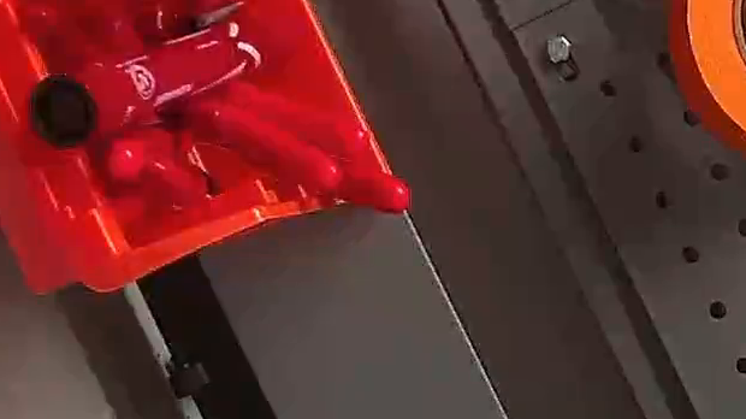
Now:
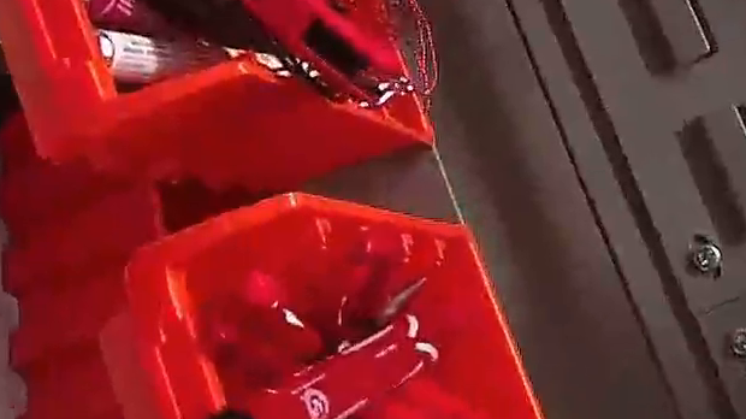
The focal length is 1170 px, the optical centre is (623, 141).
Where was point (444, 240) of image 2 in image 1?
out of view
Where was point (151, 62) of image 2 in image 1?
out of view
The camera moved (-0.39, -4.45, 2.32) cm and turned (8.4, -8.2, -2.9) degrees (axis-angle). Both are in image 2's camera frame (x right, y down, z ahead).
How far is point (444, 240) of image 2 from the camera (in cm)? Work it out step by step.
Match in image 1: out of view, so can't triangulate
Depth by eye ≈ 42.0 cm
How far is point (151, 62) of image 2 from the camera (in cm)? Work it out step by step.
Match in image 1: out of view, so can't triangulate
Depth by eye ≈ 34.6 cm
